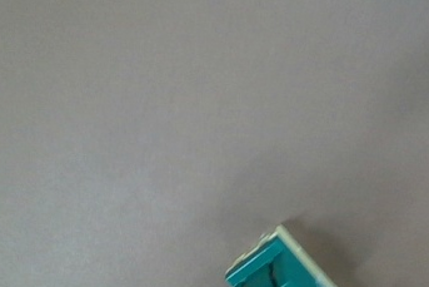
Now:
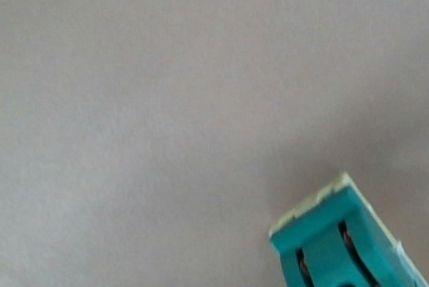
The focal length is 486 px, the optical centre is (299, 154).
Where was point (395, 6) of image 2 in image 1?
[301, 106]
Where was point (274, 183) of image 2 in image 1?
[230, 234]
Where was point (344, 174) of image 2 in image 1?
[278, 227]
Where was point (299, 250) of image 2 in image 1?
[243, 284]
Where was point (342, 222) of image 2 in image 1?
[271, 263]
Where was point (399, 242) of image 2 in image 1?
[321, 272]
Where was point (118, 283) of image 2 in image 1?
out of view
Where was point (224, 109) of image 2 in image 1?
[190, 184]
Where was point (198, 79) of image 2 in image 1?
[169, 165]
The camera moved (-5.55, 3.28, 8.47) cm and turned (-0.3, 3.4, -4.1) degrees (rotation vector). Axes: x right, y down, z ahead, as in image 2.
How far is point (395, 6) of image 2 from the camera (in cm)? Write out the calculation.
Same point in image 1: (301, 106)
Lens distortion: small
Corrected for the turn = (301, 106) rotated by (0.3, -3.4, 4.1) degrees = (276, 103)
Parallax in x = 276 − 395 = -119 px
Pixels from centre = 276 − 299 = -23 px
Depth = (focal length × move right − pixels from centre × move ahead) ÷ parallax = (486 × (-5.55) − (-23) × 8.47) ÷ (-119) = (-2697.3 − (-194.81)) ÷ (-119) = -2502.49 ÷ (-119) = 21.0 cm
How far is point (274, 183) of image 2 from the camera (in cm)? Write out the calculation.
Same point in image 1: (230, 234)
Lens distortion: small
Corrected for the turn = (230, 234) rotated by (0.3, -3.4, 4.1) degrees = (195, 226)
Parallax in x = 195 − 274 = -79 px
Pixels from centre = 195 − 299 = -104 px
Depth = (focal length × move right − pixels from centre × move ahead) ÷ parallax = (486 × (-5.55) − (-104) × 8.47) ÷ (-79) = (-2697.3 − (-880.88)) ÷ (-79) = -1816.42 ÷ (-79) = 23.0 cm
